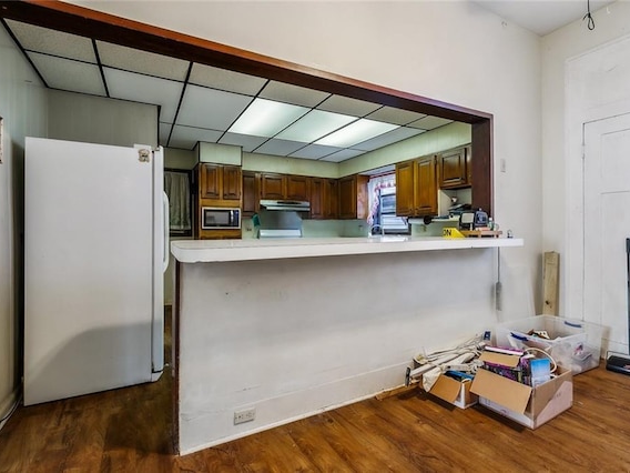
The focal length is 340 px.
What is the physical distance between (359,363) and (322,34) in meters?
2.16

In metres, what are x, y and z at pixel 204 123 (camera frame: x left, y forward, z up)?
(1.33, 4.11, 1.36)

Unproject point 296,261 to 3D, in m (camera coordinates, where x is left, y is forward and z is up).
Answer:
(0.11, 2.10, -0.15)

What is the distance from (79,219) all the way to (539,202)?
3957 mm

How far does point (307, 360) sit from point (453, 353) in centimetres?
122

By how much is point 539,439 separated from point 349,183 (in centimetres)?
471

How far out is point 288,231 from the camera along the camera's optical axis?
608cm

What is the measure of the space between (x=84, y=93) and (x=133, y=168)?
1414mm

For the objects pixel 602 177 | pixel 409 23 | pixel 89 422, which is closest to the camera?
pixel 89 422

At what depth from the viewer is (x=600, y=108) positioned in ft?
9.78

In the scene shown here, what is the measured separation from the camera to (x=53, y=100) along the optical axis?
10.4ft

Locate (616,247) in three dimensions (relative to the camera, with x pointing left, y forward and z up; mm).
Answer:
(-2571, 2910, -91)

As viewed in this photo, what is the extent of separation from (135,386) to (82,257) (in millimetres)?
1035

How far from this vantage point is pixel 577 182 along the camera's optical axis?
3.13 m

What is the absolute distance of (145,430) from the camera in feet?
6.49

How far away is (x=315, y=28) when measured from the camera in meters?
2.13

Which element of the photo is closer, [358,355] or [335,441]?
[335,441]

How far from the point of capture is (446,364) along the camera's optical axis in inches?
97.8

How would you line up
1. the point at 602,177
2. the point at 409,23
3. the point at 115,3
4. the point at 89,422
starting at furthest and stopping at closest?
the point at 602,177 → the point at 409,23 → the point at 89,422 → the point at 115,3

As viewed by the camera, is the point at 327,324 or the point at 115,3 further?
the point at 327,324

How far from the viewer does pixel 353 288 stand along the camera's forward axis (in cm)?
230

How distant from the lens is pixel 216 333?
185 cm

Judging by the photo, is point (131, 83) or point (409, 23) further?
point (131, 83)
